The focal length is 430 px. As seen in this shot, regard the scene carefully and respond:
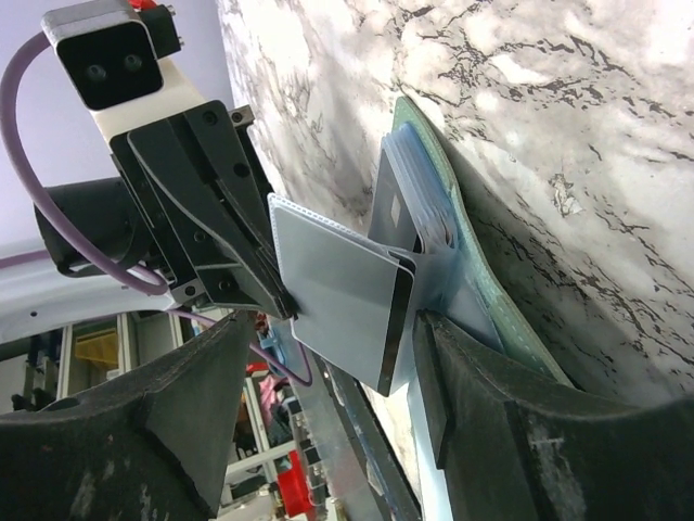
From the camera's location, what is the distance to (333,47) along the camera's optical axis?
23.0 centimetres

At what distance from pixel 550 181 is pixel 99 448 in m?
0.12

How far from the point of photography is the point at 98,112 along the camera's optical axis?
22.1cm

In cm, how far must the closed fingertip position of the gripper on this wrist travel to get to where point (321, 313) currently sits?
2.8

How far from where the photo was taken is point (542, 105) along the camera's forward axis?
109 millimetres

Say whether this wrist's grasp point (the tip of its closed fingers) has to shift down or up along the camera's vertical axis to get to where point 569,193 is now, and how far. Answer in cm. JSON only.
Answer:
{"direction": "up", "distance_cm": 3.8}

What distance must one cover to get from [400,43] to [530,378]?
137 mm

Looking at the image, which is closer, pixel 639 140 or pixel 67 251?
pixel 639 140

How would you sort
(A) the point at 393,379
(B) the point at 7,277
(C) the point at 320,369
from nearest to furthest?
(A) the point at 393,379 < (B) the point at 7,277 < (C) the point at 320,369

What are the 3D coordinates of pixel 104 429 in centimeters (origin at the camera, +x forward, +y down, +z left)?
(6.3, 2.5, 3.7)

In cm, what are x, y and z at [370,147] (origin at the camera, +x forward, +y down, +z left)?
(22.0, -6.0, -1.0)

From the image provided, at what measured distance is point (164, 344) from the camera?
8.950ft

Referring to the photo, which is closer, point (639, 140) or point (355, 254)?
point (639, 140)

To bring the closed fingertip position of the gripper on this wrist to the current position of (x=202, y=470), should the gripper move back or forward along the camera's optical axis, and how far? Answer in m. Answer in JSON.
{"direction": "back", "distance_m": 0.047}

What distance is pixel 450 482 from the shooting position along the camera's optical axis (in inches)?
4.37

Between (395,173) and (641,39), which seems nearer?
(641,39)

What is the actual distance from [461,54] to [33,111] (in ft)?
2.34

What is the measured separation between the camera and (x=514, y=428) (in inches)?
2.56

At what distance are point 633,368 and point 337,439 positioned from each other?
1.699ft

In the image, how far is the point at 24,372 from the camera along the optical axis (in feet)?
8.54

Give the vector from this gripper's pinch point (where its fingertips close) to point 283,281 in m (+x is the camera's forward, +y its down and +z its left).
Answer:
(0.032, -0.012, 0.023)

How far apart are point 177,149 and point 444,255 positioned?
14.7 centimetres

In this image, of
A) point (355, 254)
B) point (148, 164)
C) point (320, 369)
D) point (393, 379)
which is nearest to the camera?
point (355, 254)

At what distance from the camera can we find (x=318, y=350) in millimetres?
196

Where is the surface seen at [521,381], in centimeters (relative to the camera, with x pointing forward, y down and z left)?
(8.2, 2.3, -3.3)

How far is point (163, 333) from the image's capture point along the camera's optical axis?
2.80 metres

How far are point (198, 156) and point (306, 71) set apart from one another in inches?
4.33
